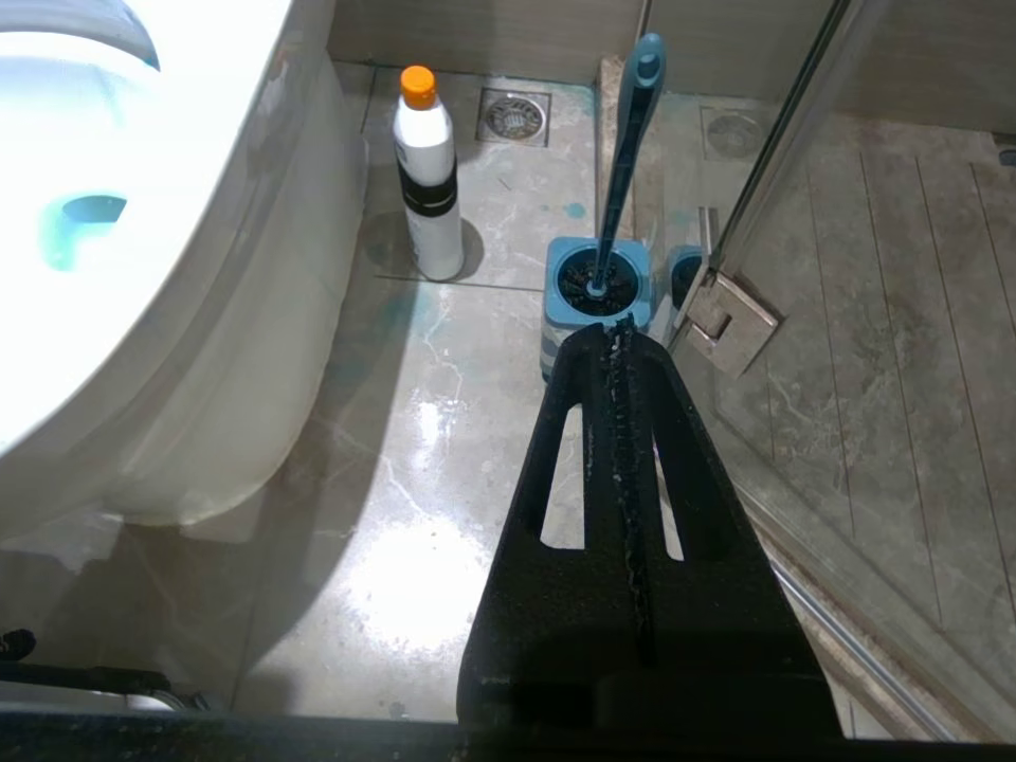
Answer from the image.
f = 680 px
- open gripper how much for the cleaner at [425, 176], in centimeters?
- Maybe 5.9 centimeters.
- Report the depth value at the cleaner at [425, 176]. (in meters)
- The camera is 0.681 meters from the cleaner at [425, 176].
